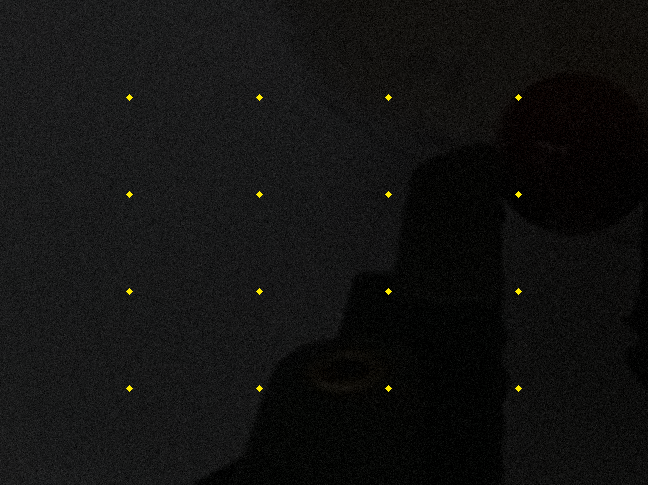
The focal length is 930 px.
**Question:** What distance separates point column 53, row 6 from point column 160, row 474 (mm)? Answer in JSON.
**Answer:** {"value_mm": 126}

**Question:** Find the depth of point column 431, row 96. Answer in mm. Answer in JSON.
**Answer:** {"value_mm": 159}

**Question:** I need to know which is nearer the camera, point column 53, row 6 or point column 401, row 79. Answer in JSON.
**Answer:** {"value": "point column 401, row 79"}

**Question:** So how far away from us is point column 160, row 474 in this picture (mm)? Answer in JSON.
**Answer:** {"value_mm": 162}

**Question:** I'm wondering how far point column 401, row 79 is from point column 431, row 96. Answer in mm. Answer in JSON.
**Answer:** {"value_mm": 6}

